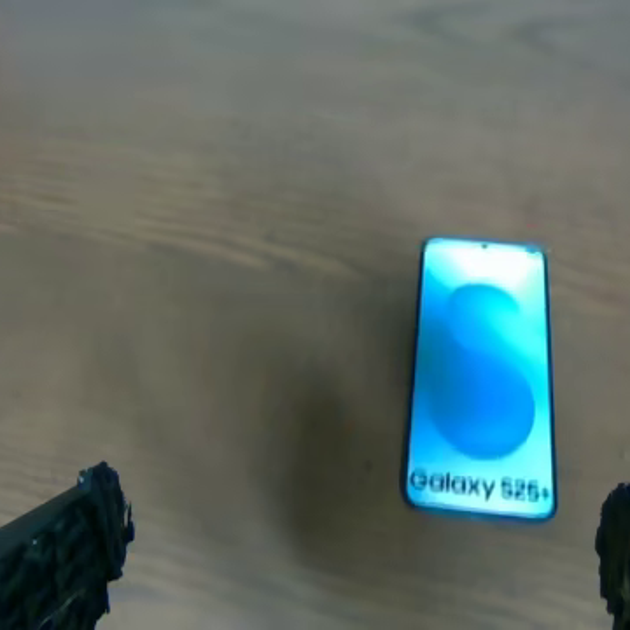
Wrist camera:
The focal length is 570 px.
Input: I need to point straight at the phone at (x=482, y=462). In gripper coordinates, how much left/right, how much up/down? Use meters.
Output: right 0.059 m and down 0.116 m
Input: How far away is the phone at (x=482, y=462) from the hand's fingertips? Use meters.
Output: 0.198 m
